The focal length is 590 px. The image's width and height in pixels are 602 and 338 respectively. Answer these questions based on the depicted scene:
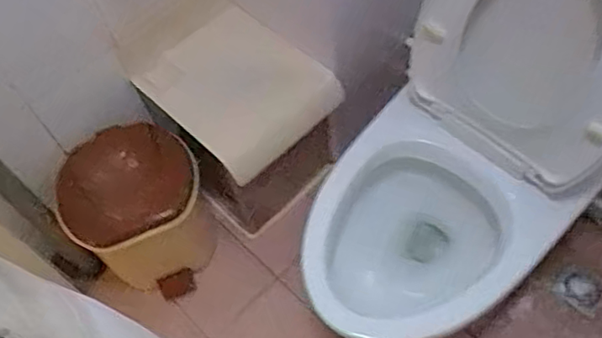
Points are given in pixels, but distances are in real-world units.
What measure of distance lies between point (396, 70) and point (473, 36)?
0.918ft

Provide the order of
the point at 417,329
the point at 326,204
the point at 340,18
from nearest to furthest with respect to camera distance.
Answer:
the point at 417,329 < the point at 326,204 < the point at 340,18

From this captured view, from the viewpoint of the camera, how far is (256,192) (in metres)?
1.341

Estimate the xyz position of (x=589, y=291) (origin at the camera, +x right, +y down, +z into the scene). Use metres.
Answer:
(0.631, 0.267, 1.292)

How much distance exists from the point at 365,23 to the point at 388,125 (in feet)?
1.028

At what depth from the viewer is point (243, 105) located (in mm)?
1204

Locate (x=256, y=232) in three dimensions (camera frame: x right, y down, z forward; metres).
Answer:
(-0.103, 0.146, 1.361)

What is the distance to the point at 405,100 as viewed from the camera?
1.100 metres

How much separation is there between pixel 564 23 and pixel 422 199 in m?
0.405

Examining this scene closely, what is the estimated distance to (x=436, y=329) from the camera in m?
0.893

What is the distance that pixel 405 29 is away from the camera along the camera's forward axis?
4.206 ft

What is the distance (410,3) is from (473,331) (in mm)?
691

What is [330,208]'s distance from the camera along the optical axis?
48.56 inches

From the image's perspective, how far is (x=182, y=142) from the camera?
114.2 cm

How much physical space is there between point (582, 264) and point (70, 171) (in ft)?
3.718

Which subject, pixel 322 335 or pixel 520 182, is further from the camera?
pixel 322 335

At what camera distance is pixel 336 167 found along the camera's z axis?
3.966 feet

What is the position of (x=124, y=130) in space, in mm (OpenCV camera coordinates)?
(-345, -75, 1153)

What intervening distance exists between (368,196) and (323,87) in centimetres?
24.0

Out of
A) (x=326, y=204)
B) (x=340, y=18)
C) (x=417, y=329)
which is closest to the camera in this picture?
(x=417, y=329)

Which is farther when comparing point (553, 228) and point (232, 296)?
point (232, 296)

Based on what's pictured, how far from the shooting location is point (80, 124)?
112.0 centimetres
